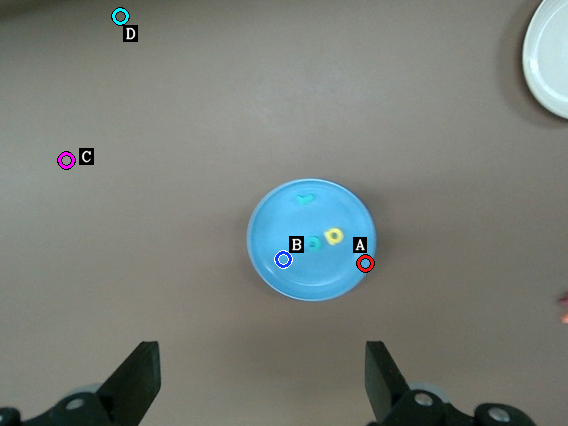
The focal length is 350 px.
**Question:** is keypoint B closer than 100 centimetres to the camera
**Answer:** Yes

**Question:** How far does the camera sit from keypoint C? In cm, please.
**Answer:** Depth: 57.3 centimetres.

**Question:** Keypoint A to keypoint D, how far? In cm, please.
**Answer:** Looks like 52.7 centimetres.

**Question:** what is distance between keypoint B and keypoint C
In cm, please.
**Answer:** Looks like 39.4 centimetres.

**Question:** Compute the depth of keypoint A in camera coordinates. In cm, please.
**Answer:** Estimated at 54.1 centimetres.

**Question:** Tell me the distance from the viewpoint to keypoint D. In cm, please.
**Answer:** About 52.2 centimetres from the camera.

